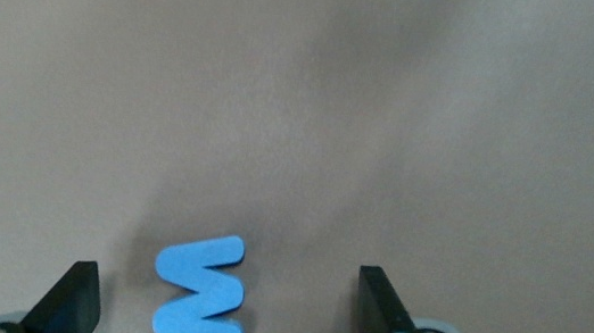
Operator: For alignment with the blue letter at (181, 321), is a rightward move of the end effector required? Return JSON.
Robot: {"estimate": false}
